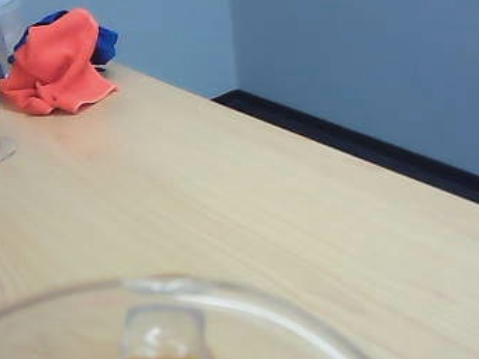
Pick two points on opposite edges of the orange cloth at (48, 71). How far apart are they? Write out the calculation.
Physical size ≈ 13.6 cm
Endpoints: (0, 91), (91, 54)
Size in pixels = √((91 - 0)² + (91 - 54)²) = 98 px
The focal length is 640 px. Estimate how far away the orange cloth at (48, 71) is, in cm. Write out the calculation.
Distance from the camera = focal length · physical size / size in pixels = 640 · 13.6 / 98 = 88.8 cm
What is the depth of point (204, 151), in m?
0.74
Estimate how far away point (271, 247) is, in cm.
56.7
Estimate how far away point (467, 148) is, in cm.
192.7
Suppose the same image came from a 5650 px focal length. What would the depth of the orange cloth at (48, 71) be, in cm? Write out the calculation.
Distance from the camera = focal length · physical size / size in pixels = 5650 · 13.6 / 98 = 784.1 cm
